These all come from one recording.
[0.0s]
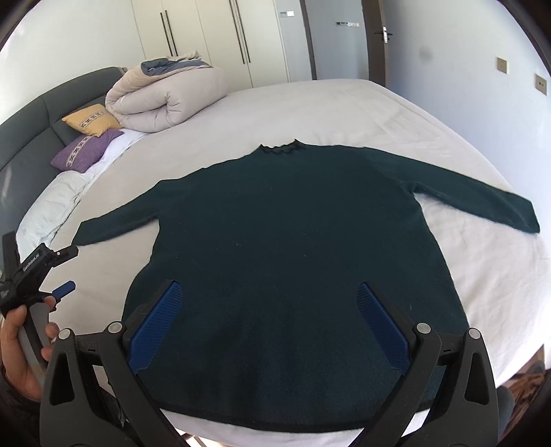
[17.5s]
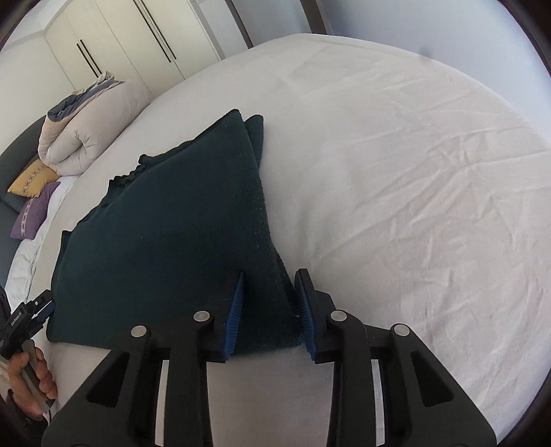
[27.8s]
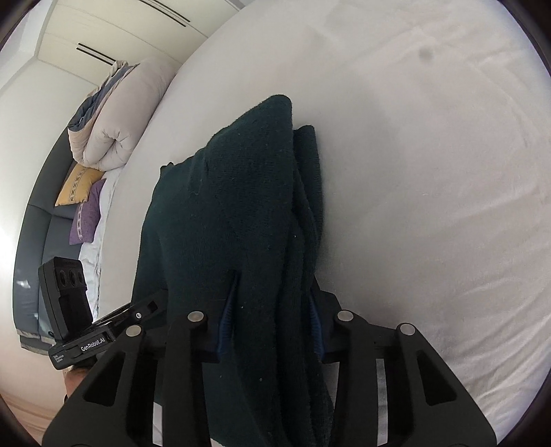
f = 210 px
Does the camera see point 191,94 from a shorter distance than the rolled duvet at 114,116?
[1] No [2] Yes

[2]

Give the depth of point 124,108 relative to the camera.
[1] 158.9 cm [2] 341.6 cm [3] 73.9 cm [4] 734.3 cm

[3]

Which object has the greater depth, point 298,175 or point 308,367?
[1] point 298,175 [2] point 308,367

[1]

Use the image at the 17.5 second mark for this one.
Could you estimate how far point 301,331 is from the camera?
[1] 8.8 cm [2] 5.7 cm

[1]

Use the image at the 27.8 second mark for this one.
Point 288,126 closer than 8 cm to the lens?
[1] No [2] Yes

[1]

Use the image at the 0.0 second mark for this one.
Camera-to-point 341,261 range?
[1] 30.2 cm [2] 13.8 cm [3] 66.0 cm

[1]

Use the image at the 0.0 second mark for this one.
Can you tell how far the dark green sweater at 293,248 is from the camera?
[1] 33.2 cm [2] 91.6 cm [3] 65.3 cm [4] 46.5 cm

[1]

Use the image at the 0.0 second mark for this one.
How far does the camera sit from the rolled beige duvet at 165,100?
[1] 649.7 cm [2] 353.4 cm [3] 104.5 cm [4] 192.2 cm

[3]

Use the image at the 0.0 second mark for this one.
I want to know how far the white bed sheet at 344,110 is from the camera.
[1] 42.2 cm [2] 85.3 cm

[2]

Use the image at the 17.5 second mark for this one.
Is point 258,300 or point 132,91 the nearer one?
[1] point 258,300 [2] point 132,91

[1]

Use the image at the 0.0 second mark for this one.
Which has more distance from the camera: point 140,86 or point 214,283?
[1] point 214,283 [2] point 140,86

[2]

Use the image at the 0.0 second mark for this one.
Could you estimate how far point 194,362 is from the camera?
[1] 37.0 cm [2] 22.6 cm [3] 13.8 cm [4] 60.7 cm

[2]

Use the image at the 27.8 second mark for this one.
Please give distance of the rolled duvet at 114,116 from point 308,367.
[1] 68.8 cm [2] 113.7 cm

[2]

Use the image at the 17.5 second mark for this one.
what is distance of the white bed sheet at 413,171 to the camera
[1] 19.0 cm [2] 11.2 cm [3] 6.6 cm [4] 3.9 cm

[2]

